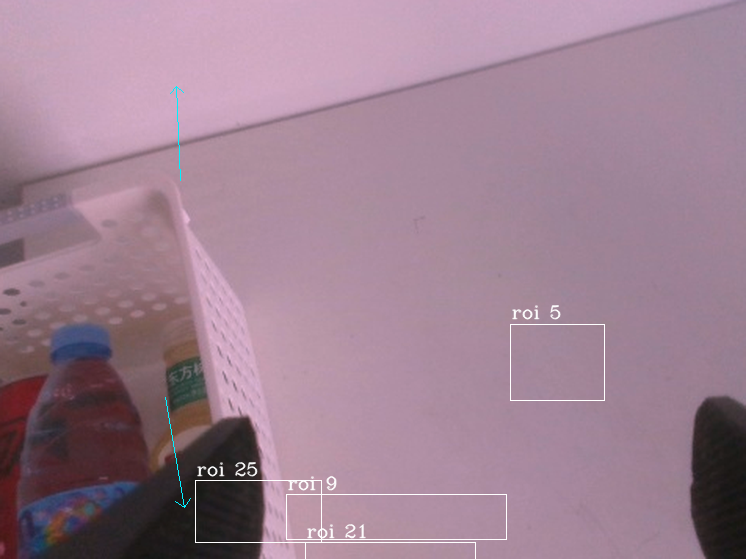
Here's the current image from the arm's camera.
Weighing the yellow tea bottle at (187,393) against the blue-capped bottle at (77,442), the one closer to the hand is the blue-capped bottle.
